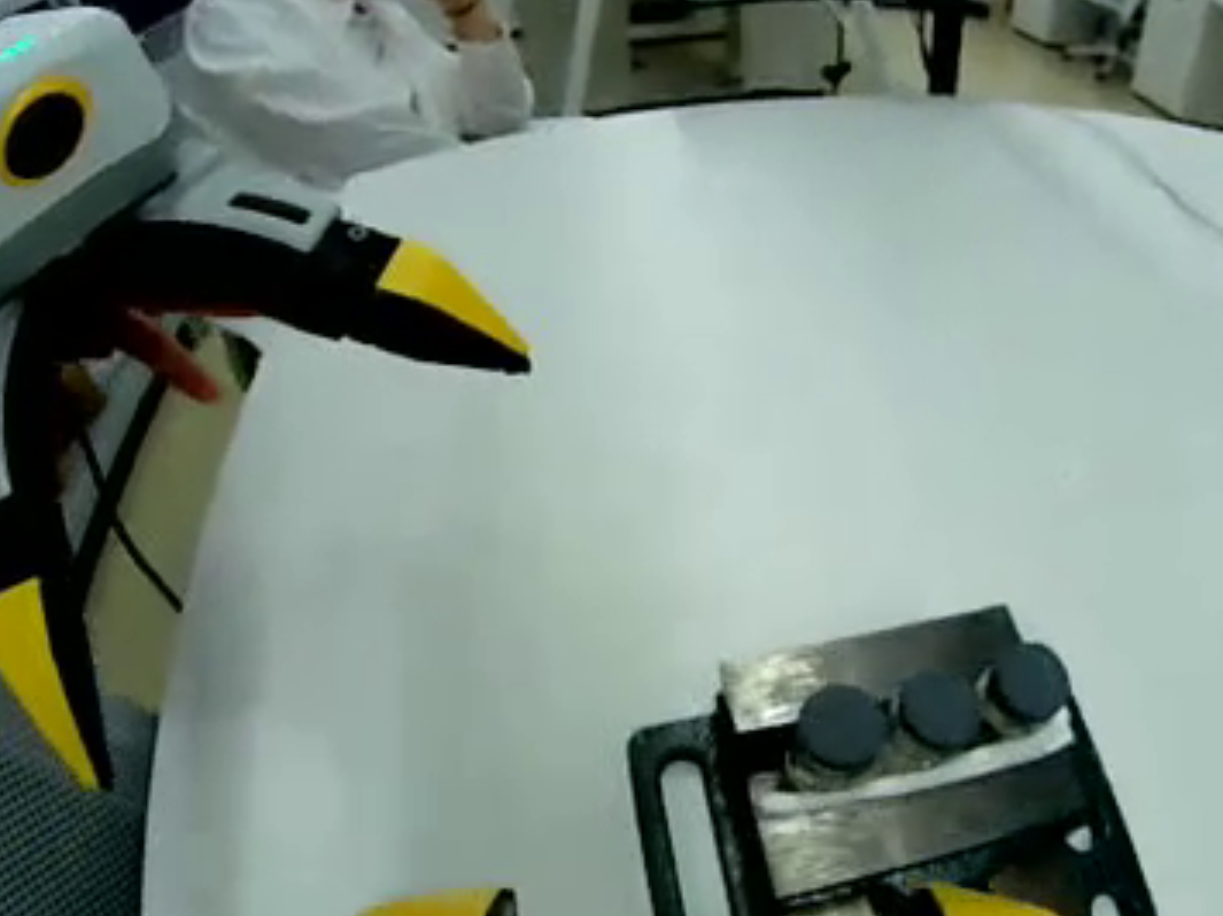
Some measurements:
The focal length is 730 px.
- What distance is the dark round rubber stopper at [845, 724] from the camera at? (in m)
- 0.144 m.
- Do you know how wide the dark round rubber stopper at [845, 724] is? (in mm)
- 18 mm.
